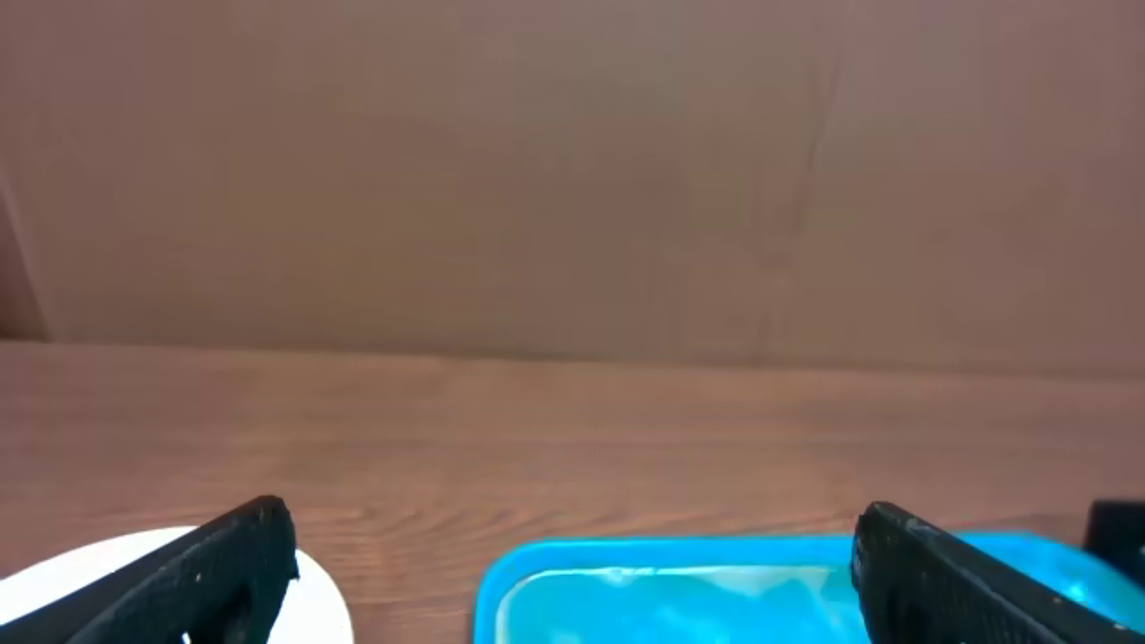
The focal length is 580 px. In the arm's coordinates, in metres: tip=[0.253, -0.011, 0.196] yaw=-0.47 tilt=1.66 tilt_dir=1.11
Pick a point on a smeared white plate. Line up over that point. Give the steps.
Smeared white plate: pixel (315, 614)
Spot straight below the gripper: below the image
Error right in the image ≈ -0.115 m
Error up in the image ≈ 0.140 m
Image right, in the arm's axes = (cos(yaw), sin(yaw)) = (cos(-0.47), sin(-0.47)) = (0.892, -0.453)
Image up, in the arm's axes = (-sin(yaw), cos(yaw)) = (0.453, 0.892)
Move = error right × image right + error up × image up = -0.115 × (0.892, -0.453) + 0.140 × (0.453, 0.892) = (-0.039, 0.177) m
Target = tip + move = (0.253, -0.011) + (-0.039, 0.177) = (0.214, 0.166) m
Distance to move = √((-0.039)² + 0.177²) = 0.181 m
Lined up before moving (within 0.02 m)? 0.181 ≥ 0.02, so no
